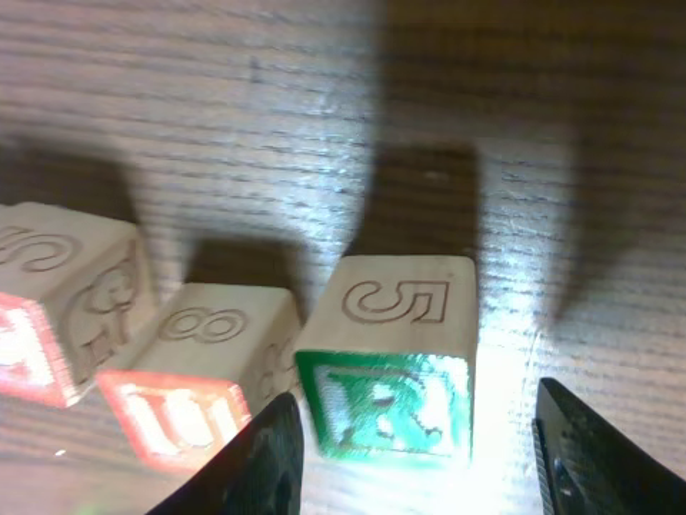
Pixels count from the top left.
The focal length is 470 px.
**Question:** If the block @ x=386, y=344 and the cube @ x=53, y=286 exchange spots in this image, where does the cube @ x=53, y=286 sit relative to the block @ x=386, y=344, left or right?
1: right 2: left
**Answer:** 1

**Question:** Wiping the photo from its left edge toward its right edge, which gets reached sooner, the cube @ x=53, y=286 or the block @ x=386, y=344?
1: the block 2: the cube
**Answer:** 2

